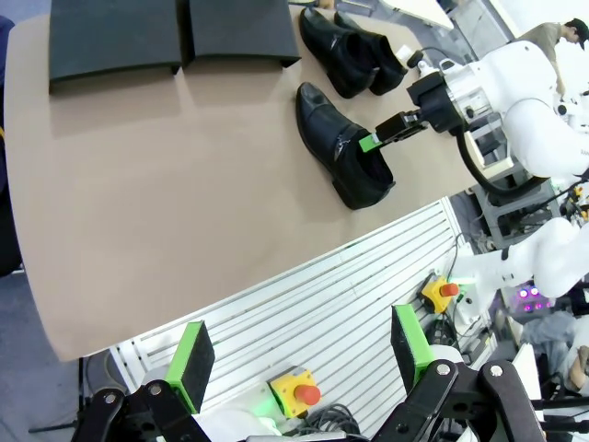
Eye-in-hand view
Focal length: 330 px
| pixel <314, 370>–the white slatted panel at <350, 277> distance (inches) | 9 |
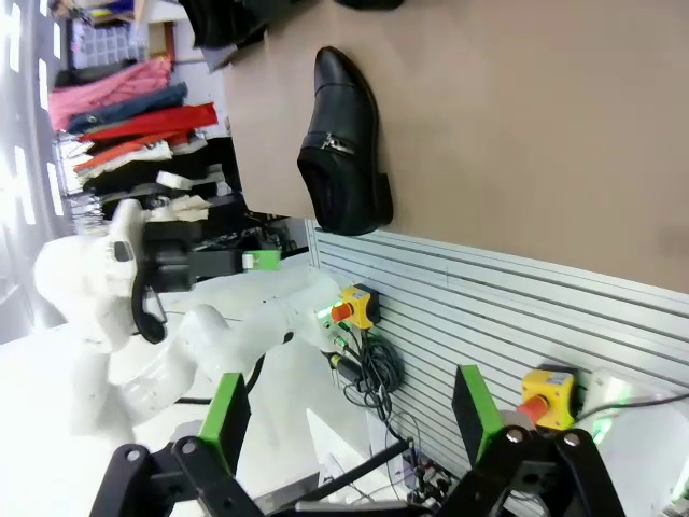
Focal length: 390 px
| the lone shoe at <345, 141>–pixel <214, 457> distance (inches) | 17 |
